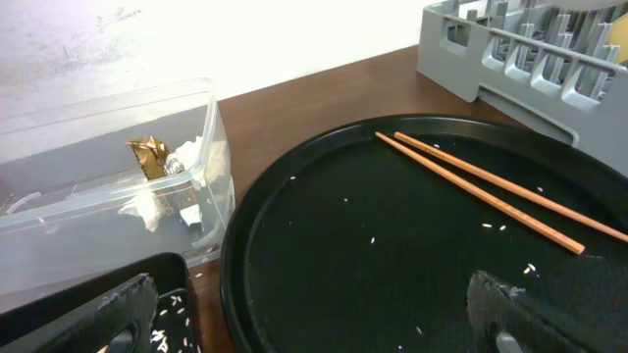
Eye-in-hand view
[request] Which is the far one, pixel (x=577, y=31) or pixel (x=148, y=324)?
[reply] pixel (x=577, y=31)
[request] In terms of distance to the camera, which is greater: pixel (x=47, y=14) or pixel (x=38, y=271)?
[reply] pixel (x=47, y=14)
[request] If I'm looking through this camera, how far away is pixel (x=408, y=211)?
[reply] 31.3 cm
[request] In terms of depth, which comes first from the camera: pixel (x=366, y=105) or pixel (x=586, y=142)?
[reply] pixel (x=586, y=142)
[request] What's the straight distance from pixel (x=577, y=31) over to pixel (x=38, y=271)?
[reply] 66.8 cm
[request] If you stretched a string from pixel (x=408, y=211) straight to pixel (x=47, y=14), how long would it be?
[reply] 55.9 cm
